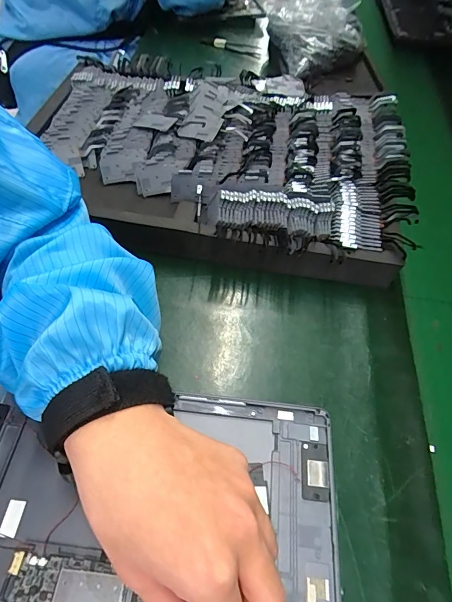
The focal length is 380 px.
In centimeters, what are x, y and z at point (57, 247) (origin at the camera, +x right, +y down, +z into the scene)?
(-11.3, -3.6, 25.7)

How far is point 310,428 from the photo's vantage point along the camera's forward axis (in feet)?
0.925

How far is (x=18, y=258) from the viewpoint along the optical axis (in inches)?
9.94

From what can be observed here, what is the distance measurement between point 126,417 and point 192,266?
225 millimetres

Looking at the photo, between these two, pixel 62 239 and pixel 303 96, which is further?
pixel 303 96

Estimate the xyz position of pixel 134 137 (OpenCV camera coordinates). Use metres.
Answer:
(-0.107, -0.192, 0.445)

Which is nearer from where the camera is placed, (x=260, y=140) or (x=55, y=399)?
(x=55, y=399)

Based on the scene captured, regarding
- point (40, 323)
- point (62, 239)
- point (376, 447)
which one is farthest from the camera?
point (376, 447)

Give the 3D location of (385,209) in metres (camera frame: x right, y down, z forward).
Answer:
(0.165, -0.094, 0.391)

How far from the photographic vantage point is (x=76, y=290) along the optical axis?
20.5 centimetres

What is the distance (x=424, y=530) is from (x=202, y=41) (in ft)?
2.546

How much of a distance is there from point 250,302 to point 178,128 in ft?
0.754

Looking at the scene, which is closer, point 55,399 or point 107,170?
point 55,399

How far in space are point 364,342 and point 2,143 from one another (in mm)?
328

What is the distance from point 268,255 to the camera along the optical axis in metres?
0.375

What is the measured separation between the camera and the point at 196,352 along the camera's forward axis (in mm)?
339

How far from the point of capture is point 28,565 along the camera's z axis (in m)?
0.226

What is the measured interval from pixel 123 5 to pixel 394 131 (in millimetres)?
565

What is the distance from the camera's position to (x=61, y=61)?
723mm

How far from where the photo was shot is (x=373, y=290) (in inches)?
15.18

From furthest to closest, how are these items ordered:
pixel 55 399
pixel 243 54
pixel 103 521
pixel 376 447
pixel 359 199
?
pixel 243 54 → pixel 359 199 → pixel 376 447 → pixel 55 399 → pixel 103 521

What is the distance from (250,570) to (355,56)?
71.5 cm

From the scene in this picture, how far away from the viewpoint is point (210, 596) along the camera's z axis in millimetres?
159
